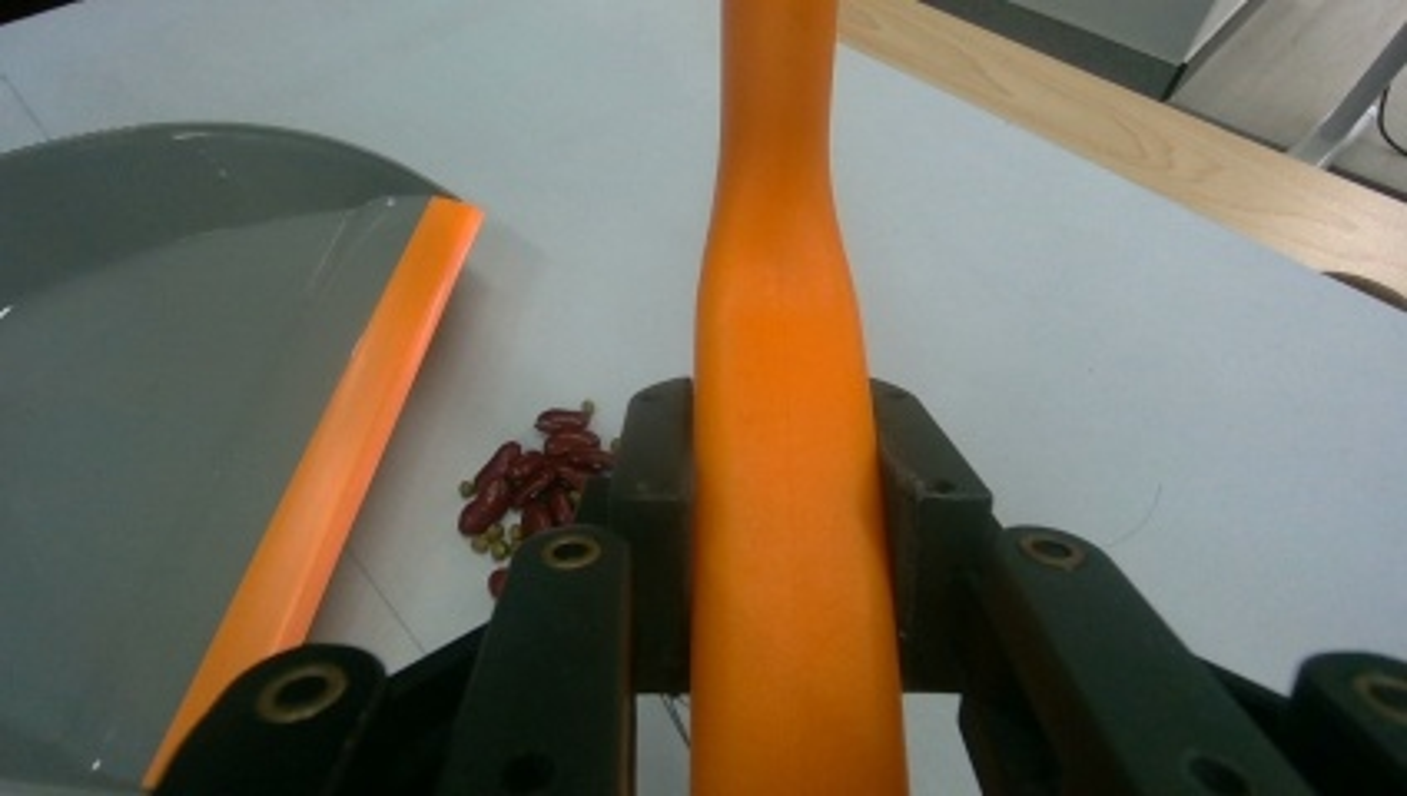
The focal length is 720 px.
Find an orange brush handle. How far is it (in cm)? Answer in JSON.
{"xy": [798, 721], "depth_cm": 7.1}
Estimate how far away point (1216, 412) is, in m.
0.22
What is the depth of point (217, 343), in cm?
23.2
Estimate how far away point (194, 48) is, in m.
0.33
